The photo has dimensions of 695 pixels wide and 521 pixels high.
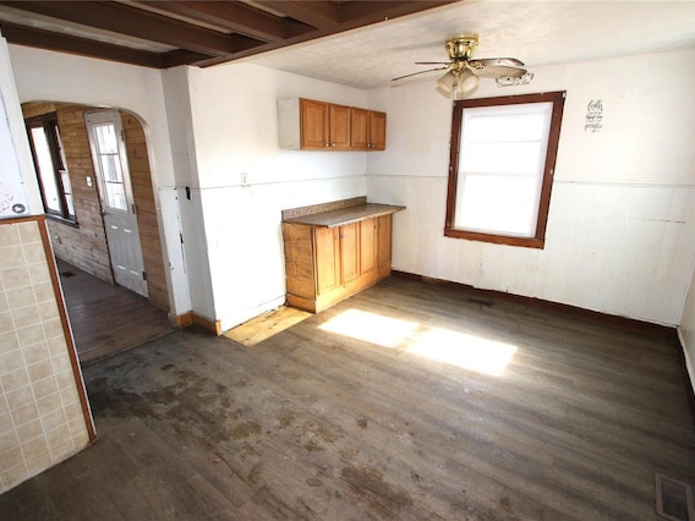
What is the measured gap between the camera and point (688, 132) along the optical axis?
3.21m

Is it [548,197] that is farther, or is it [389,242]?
[389,242]

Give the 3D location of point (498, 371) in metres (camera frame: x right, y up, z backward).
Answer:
(1.19, -0.88, -3.00)

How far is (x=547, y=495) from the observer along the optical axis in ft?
6.34

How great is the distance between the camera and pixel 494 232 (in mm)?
4379

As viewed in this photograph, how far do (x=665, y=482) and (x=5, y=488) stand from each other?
3.44 meters

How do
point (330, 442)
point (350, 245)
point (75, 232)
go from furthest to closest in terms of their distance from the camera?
point (75, 232), point (350, 245), point (330, 442)

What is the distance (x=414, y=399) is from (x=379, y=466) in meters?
0.65

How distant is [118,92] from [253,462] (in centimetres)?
295

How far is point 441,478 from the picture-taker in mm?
2032

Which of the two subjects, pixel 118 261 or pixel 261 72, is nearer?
pixel 261 72

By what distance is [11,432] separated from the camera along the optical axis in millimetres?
1924

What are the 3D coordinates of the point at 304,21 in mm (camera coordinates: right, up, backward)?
(-247, 1352, -2130)

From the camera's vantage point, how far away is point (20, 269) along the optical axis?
1859 mm

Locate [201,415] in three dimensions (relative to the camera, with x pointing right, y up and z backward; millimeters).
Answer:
(-980, -1037, -2512)

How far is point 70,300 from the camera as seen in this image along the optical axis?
14.4 feet

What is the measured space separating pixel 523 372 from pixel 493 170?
2286 millimetres

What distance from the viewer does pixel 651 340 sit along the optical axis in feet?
11.5

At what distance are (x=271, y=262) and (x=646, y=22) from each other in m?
3.56

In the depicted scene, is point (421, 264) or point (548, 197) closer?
point (548, 197)

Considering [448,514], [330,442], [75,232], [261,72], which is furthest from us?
[75,232]

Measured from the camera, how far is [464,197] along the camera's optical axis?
14.8ft

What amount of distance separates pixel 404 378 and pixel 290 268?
1861 mm
